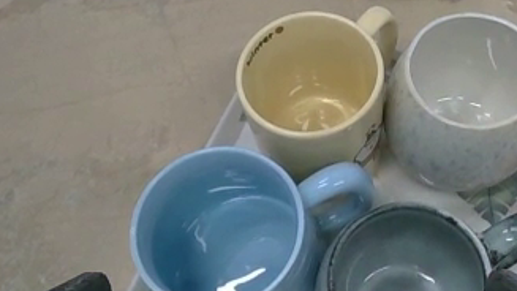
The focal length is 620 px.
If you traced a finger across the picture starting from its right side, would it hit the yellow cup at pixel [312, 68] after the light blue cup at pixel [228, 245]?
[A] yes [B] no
[B]
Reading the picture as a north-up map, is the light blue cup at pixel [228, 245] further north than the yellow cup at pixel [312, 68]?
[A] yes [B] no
[B]
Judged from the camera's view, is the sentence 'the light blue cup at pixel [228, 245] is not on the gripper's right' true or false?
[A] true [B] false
[A]
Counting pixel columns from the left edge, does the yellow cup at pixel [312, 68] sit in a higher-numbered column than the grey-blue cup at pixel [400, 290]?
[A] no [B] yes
[A]
